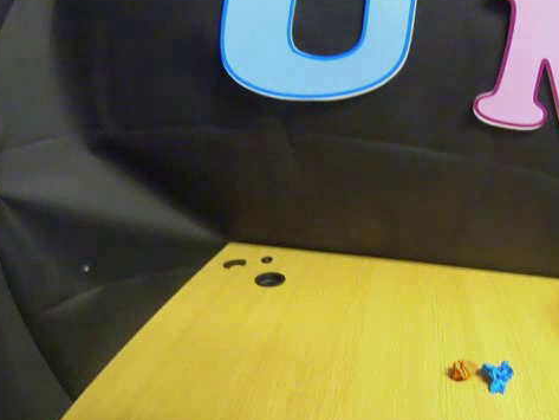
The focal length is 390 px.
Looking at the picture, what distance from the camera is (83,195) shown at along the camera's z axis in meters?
0.658

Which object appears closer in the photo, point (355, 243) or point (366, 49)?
point (366, 49)

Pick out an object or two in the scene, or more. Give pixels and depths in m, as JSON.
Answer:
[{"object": "worktop", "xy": [322, 347], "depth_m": 0.465}]

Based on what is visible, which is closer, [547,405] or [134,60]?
[547,405]

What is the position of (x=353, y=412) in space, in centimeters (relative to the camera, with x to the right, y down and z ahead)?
(7.1, 24.6, 34.8)

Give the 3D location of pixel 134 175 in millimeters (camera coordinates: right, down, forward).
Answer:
(-279, -84, 687)

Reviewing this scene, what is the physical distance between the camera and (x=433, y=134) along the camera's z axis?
52.7cm

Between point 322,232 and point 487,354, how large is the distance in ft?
1.187

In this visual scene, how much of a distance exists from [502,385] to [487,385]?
2.0 centimetres

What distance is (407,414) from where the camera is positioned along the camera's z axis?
1.094 ft

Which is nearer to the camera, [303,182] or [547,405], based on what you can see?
[547,405]

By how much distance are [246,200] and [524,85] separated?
495mm

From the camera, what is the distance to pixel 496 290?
0.569m

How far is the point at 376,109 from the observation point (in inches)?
21.02

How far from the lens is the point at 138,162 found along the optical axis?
0.674 m

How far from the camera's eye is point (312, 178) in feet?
2.022

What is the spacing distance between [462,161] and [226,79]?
1.300 feet

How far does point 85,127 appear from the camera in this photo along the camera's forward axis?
650 mm
